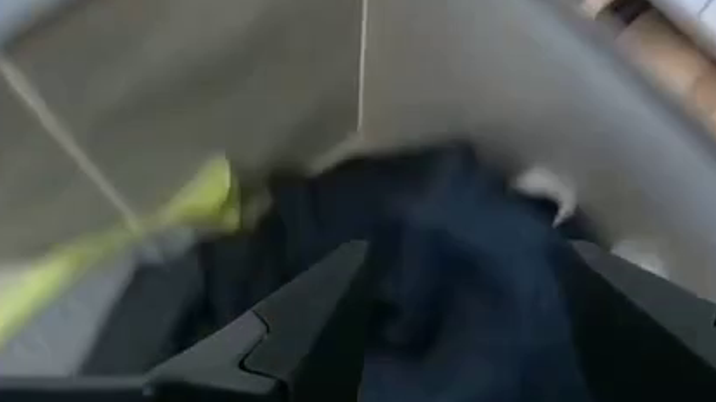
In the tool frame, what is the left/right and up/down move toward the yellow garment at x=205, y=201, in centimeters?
11.4 cm left, then 4.9 cm down
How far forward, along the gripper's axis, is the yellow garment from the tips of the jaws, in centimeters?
14.8 cm
